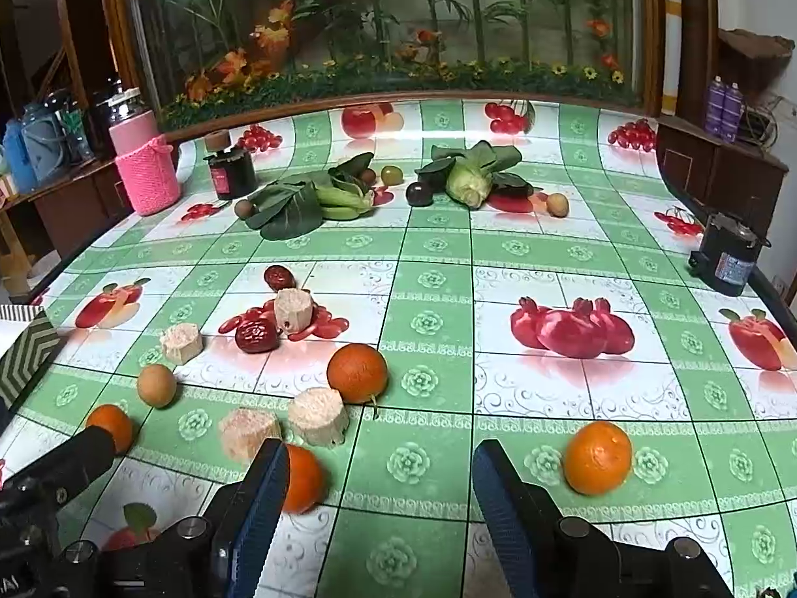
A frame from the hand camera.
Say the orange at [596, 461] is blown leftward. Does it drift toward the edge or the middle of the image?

The middle

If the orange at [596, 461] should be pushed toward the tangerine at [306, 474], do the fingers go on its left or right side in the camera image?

Right

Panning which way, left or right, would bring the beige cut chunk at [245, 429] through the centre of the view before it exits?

Left

